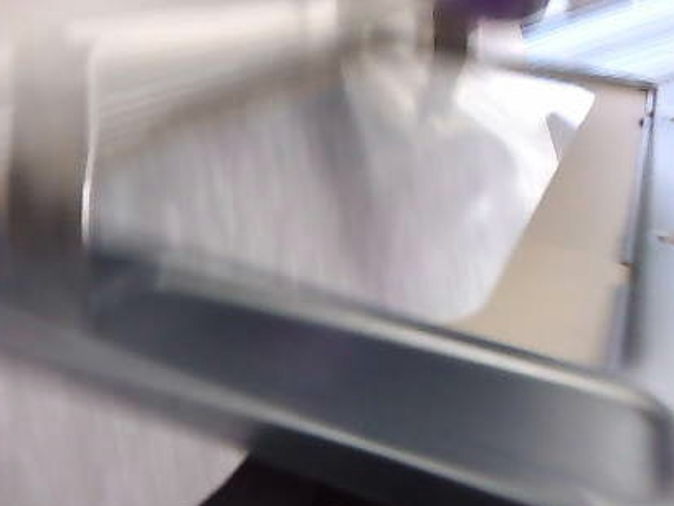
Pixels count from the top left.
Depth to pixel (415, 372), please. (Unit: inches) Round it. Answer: 4
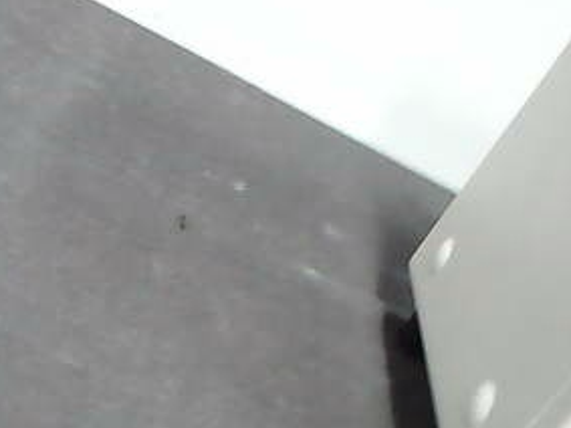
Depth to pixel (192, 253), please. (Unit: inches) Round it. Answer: 18
